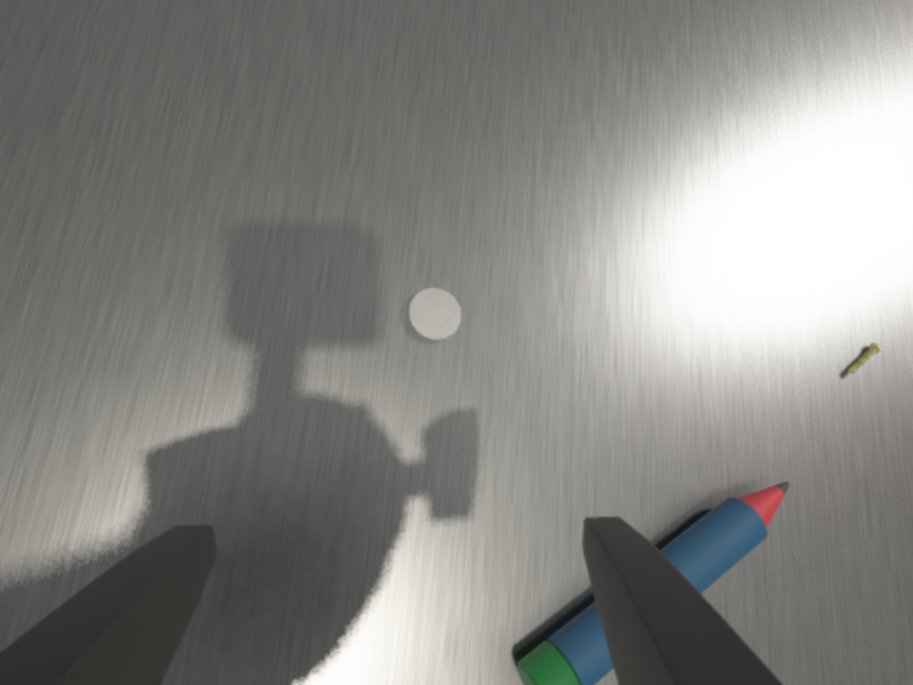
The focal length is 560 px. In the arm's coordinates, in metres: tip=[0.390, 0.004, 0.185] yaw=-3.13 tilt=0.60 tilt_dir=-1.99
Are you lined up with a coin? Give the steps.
Coin: pixel (434, 314)
Where the gripper would land, going straight down: (350, 512)
Offset right in the image ≈ 0.029 m
Offset up in the image ≈ 0.069 m
Image right, in the arm's axes = (cos(yaw), sin(yaw)) = (cos(-3.13), sin(-3.13)) = (-1.000, -0.012)
Image up, in the arm's axes = (-sin(yaw), cos(yaw)) = (0.012, -1.000)
Move = offset right × image right + offset up × image up = 0.029 × (-1.000, -0.012) + 0.069 × (0.012, -1.000) = (-0.028, -0.069) m
New position = tip + move = (0.390, 0.004) + (-0.028, -0.069) = (0.362, -0.065) m
Length of the move = √((-0.028)² + (-0.069)²) = 0.074 m
Lined up (within 0.02 m)? 0.074 ≥ 0.02, so no
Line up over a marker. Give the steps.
Marker: pixel (696, 561)
Where the gripper would land, going straight down: (350, 512)
Offset right in the image ≈ 0.118 m
Offset up in the image ≈ -0.020 m
Image right, in the arm's axes = (cos(yaw), sin(yaw)) = (cos(-3.13), sin(-3.13)) = (-1.000, -0.012)
Image up, in the arm's axes = (-sin(yaw), cos(yaw)) = (0.012, -1.000)
Move = offset right × image right + offset up × image up = 0.118 × (-1.000, -0.012) + (-0.020) × (0.012, -1.000) = (-0.118, 0.019) m
New position = tip + move = (0.390, 0.004) + (-0.118, 0.019) = (0.272, 0.023) m
Length of the move = √((-0.118)² + 0.019²) = 0.120 m
Already lined up (within 0.02 m)? 0.120 ≥ 0.02, so no
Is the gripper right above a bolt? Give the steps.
Bolt: pixel (865, 357)
Where the gripper would land, going straight down: (350, 512)
Offset right in the image ≈ 0.234 m
Offset up in the image ≈ 0.060 m
Image right, in the arm's axes = (cos(yaw), sin(yaw)) = (cos(-3.13), sin(-3.13)) = (-1.000, -0.012)
Image up, in the arm's axes = (-sin(yaw), cos(yaw)) = (0.012, -1.000)
Move = offset right × image right + offset up × image up = 0.234 × (-1.000, -0.012) + 0.060 × (0.012, -1.000) = (-0.233, -0.063) m
New position = tip + move = (0.390, 0.004) + (-0.233, -0.063) = (0.157, -0.059) m
Length of the move = √((-0.233)² + (-0.063)²) = 0.241 m
Lined up (within 0.02 m)? 0.241 ≥ 0.02, so no
